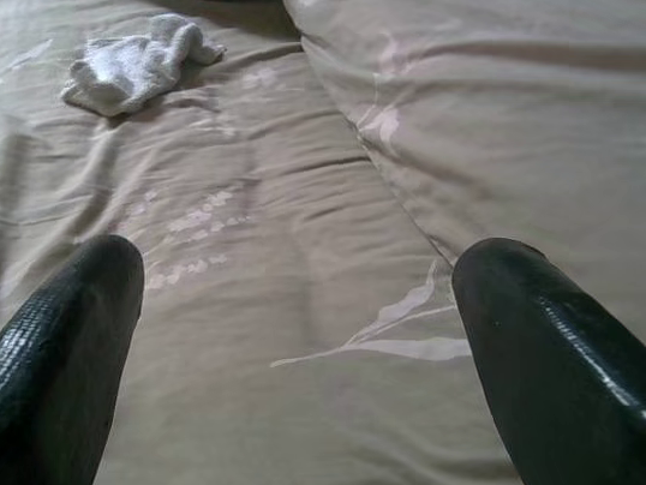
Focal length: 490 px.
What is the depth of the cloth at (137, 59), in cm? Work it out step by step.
Physical span ≈ 18.1 cm
Edge pixels: (68, 104), (195, 24)
Span in the image = √((195 - 68)² + (104 - 24)²) = 150 px
Depth = focal length × physical span / span in the image = 490 × 18.1 / 150 = 59.1 cm
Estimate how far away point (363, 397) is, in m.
0.304
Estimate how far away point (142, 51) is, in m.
0.596
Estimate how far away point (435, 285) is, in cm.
35.6
